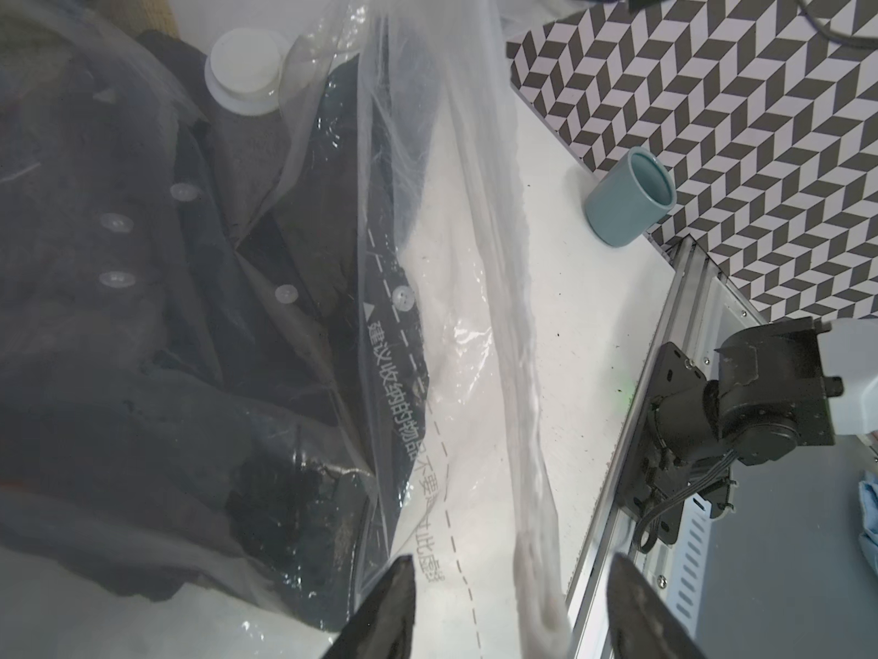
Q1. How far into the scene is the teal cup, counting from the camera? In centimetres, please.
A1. 39.5 centimeters

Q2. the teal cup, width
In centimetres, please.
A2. 7.3 centimeters

